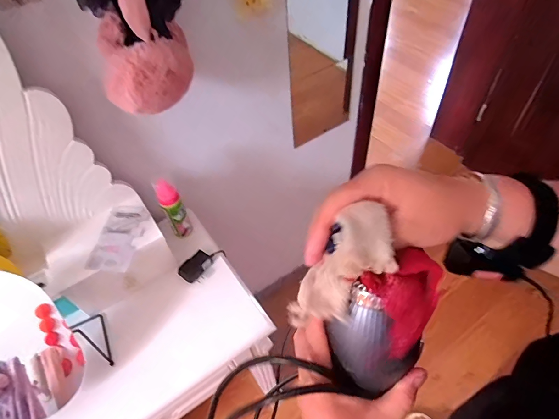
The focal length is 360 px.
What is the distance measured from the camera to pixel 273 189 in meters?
0.979

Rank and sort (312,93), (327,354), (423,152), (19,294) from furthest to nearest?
1. (312,93)
2. (423,152)
3. (19,294)
4. (327,354)

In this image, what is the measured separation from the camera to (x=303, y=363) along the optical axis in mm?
279

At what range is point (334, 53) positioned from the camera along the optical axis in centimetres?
166.4

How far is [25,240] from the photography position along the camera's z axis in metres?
0.645

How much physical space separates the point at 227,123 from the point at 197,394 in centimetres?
57.8

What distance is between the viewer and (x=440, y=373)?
1158mm

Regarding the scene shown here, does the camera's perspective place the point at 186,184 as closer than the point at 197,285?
No

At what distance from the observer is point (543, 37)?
33.42 inches

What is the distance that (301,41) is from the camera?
5.504 feet

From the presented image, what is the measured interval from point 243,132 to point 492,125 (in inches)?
38.21

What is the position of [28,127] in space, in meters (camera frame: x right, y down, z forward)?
(-0.383, -0.125, 0.542)

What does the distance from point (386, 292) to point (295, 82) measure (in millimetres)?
1580

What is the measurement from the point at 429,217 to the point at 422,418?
1043 millimetres

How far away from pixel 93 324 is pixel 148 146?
368 millimetres

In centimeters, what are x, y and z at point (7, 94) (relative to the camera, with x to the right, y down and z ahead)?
(-38.2, -16.2, 50.0)

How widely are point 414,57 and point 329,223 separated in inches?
62.68

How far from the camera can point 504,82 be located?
1140 mm

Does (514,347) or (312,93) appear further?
(312,93)

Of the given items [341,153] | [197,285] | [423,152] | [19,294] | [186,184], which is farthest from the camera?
[423,152]

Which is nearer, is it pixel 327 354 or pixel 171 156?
pixel 327 354

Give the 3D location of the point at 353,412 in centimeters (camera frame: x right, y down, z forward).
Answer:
(5.7, 15.8, 27.8)

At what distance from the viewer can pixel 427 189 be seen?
27.3 centimetres
